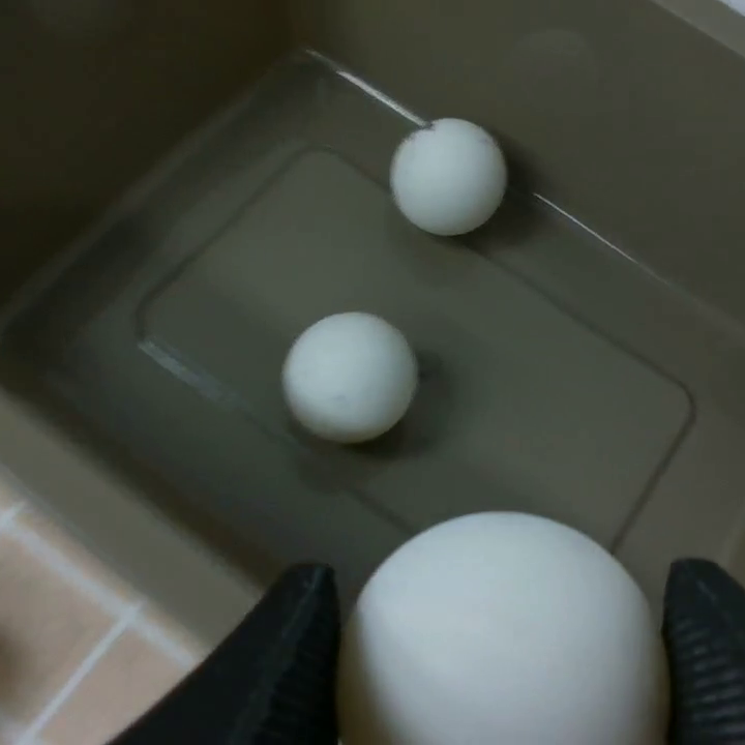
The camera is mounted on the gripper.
The estimated width of the ball seen at column 449, row 167 is 4.1 cm.
